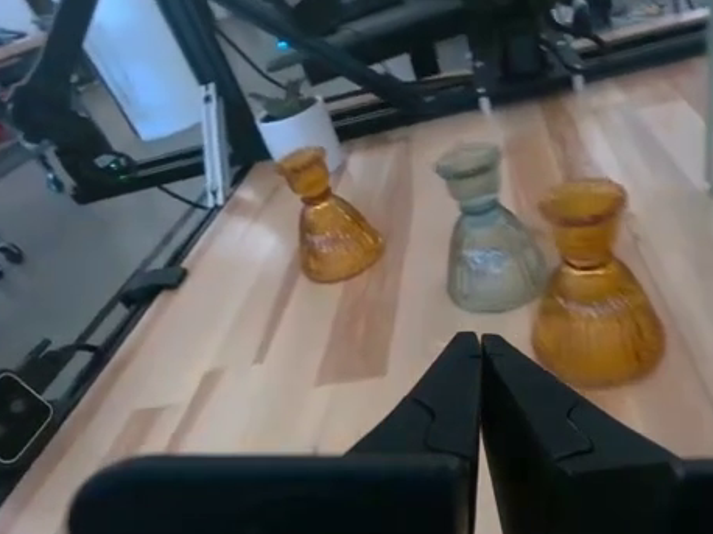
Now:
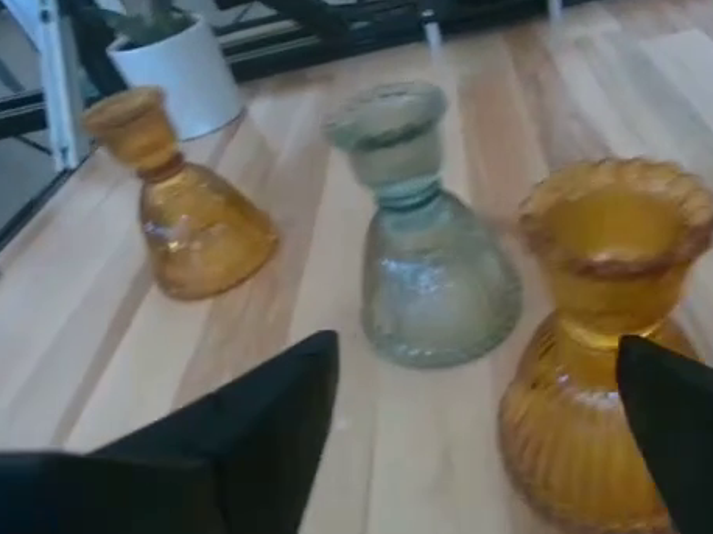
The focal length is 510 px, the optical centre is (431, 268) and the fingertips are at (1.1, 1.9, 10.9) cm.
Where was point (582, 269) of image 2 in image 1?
[567, 222]
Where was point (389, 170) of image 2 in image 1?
[470, 190]
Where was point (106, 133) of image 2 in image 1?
[291, 174]
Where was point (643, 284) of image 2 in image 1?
[595, 229]
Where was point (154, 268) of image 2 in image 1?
[302, 264]
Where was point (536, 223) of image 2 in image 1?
[545, 205]
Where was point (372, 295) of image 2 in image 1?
[455, 269]
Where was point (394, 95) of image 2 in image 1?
[472, 149]
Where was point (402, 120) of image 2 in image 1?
[479, 162]
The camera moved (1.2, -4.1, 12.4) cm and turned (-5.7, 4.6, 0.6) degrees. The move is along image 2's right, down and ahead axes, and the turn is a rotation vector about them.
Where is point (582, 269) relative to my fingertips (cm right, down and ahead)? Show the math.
Match in image 1: (567, 222)
Lens distortion: small
Corrected for the turn = (567, 222) rotated by (5.7, -4.6, -0.6) degrees = (525, 170)
Disparity in y = 170 - 269 = -99 px
Pixels from centre = 170 - 268 = -98 px
Depth = (focal length × move down - pixels from centre × move ahead) / disparity = (510 × (-4.1) - (-98) × 12.4) / (-99) = (-2091 - (-1215.2)) / (-99) = -875.8 / (-99) = 8.8 cm
Right of the camera = (x - centre x) × depth / focal length = (582 - 431) × 8.8 / 510 = 2.6 cm
Down from the camera = (y - centre y) × depth / focal length = (269 - 268) × 8.8 / 510 = 0.0 cm
Offset = (right, down, depth) - fingertips = (2.6, 0.0, 8.8) - (1.1, 1.9, 10.9) = (1.5, -1.9, -2.1) cm
Would closing now pinch that exact spot? no
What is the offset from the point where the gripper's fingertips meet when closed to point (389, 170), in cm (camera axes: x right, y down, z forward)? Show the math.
Match in image 1: (470, 190)
Lens distortion: small
Corrected for the turn = (470, 190) rotated by (5.7, -4.6, -0.6) degrees = (428, 137)
Disparity in x = 428 - 389 = 39 px
Pixels from centre = 428 - 431 = -3 px
Depth = (focal length × move right - pixels from centre × move ahead) / disparity = (510 × 1.2 - (-3) × 12.4) / 39 = (612 - (-37.2)) / 39 = 649.2 / 39 = 16.6 cm
Right of the camera = (x - centre x) × depth / focal length = (389 - 431) × 16.6 / 510 = -1.4 cm
Down from the camera = (y - centre y) × depth / focal length = (170 - 268) × 16.6 / 510 = -3.2 cm
Offset = (right, down, depth) - fingertips = (-1.4, -3.2, 16.6) - (1.1, 1.9, 10.9) = (-2.5, -5.1, 5.7) cm
Would closing now pinch that exact spot? no
